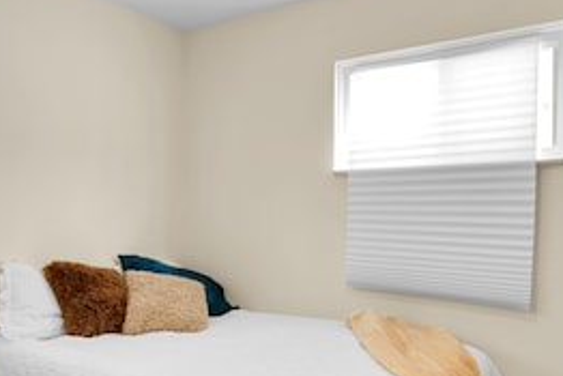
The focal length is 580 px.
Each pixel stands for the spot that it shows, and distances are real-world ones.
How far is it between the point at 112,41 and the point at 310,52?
1231 millimetres

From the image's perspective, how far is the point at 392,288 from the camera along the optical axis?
10.7 ft

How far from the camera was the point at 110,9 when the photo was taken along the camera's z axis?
141 inches

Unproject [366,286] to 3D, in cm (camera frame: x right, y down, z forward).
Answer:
(46, 57, 334)

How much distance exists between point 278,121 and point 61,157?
137cm

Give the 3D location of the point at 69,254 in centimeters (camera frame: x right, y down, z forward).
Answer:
(-125, 39, 323)

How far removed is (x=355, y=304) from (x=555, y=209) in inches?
44.8

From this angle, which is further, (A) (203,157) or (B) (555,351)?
(A) (203,157)

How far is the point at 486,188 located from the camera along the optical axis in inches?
119

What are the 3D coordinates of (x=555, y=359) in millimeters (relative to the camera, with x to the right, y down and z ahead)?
(1279, 827, 2856)

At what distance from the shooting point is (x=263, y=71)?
382 cm

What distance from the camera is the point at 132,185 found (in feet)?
12.1

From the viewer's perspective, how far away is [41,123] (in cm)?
311

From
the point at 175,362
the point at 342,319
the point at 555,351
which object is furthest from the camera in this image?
the point at 342,319

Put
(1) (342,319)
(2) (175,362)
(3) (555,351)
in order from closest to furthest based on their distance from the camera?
(2) (175,362) < (3) (555,351) < (1) (342,319)

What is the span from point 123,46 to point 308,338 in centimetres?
218

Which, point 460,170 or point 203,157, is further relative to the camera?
point 203,157

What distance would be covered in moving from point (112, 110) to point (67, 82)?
1.20ft

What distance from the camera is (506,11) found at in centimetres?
308

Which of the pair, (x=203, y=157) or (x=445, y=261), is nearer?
(x=445, y=261)

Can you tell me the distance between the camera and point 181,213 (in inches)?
160

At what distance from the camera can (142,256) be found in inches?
145

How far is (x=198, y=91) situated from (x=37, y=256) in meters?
1.67
